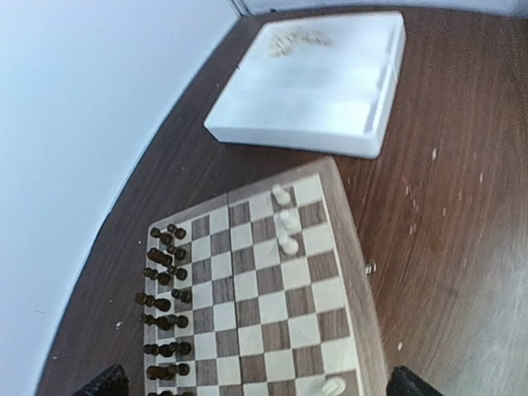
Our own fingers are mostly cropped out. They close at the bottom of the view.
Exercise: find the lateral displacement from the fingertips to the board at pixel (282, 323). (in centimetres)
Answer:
right by 2.4
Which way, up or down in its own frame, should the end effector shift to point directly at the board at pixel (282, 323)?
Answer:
down
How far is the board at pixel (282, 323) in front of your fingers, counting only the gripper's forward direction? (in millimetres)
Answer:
174
